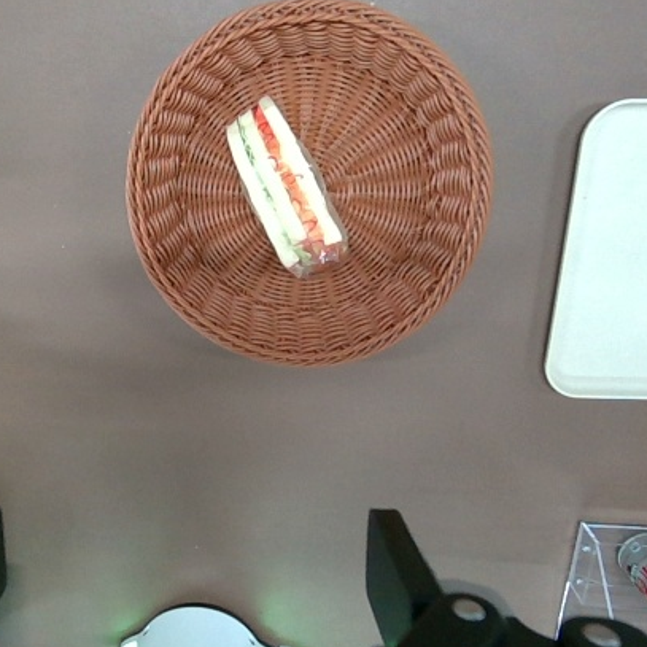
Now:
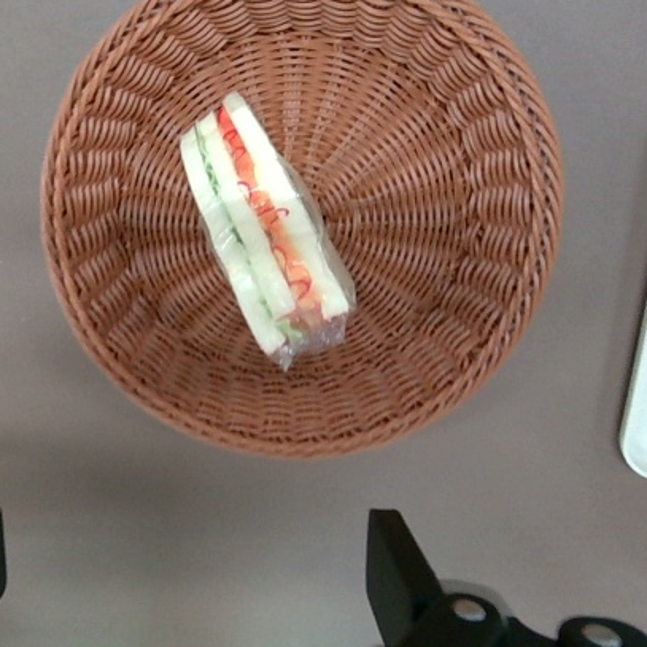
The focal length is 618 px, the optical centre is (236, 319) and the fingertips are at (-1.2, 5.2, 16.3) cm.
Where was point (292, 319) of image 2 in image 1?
[304, 244]
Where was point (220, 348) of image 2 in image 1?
[247, 286]
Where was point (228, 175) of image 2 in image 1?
[261, 152]
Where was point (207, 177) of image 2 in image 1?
[246, 154]
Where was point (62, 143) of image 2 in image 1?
[146, 127]
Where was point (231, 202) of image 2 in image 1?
[263, 170]
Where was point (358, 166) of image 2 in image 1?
[352, 151]
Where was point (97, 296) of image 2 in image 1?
[161, 241]
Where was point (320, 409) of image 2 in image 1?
[320, 331]
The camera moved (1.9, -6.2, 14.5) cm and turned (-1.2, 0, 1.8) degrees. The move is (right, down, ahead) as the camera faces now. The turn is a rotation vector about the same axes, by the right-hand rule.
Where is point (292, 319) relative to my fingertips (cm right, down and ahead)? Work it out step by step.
Same point in image 1: (304, 244)
Lens distortion: small
Without the rotation = (304, 244) rotated by (1.2, 0, -1.8) degrees = (302, 229)
Parallax in y = 229 - 319 = -90 px
Pixels from centre = 229 - 319 = -90 px
Depth = (focal length * move down - pixels from centre * move ahead) / parallax = (618 * (-6.2) - (-90) * 14.5) / (-90) = (-3831.6 - (-1305)) / (-90) = -2526.6 / (-90) = 28.1 cm
Right of the camera = (x - centre x) * depth / focal length = (292 - 236) * 28.1 / 618 = 2.5 cm
Down from the camera = (y - centre y) * depth / focal length = (319 - 319) * 28.1 / 618 = 0.0 cm
From the fingertips = (right, down, depth) - fingertips = (2.5, 0.0, 28.1) - (-1.2, 5.2, 16.3) = (3.7, -5.2, 11.8) cm
Is that point where the fingertips would close? no
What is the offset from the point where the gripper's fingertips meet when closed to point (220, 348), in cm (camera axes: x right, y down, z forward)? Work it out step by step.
Same point in image 1: (247, 286)
Lens distortion: small
Without the rotation = (247, 286) rotated by (1.2, 0, -1.8) degrees = (246, 273)
Parallax in y = 273 - 348 = -75 px
Pixels from centre = 273 - 319 = -46 px
Depth = (focal length * move down - pixels from centre * move ahead) / parallax = (618 * (-6.2) - (-46) * 14.5) / (-75) = (-3831.6 - (-667)) / (-75) = -3164.6 / (-75) = 42.2 cm
Right of the camera = (x - centre x) * depth / focal length = (220 - 236) * 42.2 / 618 = -1.1 cm
Down from the camera = (y - centre y) * depth / focal length = (348 - 319) * 42.2 / 618 = 2.0 cm
From the fingertips = (right, down, depth) - fingertips = (-1.1, 2.0, 42.2) - (-1.2, 5.2, 16.3) = (0.1, -3.2, 25.9) cm
Is that point where the fingertips would close? no
